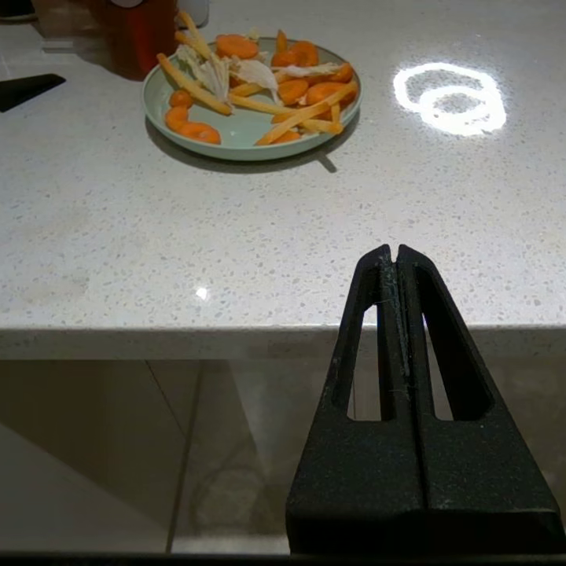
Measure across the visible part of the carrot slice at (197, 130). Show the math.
Actual span ≈ 3.4 cm
Edges: (182, 126), (220, 137)
Span in the image = sqrt((220 - 182)^2 + (137 - 126)^2) = 40 px
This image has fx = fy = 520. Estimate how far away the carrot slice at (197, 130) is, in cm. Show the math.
Depth = focal length * actual span / span in the image = 520 * 3.4 / 40 = 44.2 cm
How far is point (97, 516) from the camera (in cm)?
64.6
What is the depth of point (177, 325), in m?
0.322
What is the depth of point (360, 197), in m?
0.409
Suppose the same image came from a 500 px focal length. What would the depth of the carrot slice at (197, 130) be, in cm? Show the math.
Depth = focal length * actual span / span in the image = 500 * 3.4 / 40 = 42.5 cm
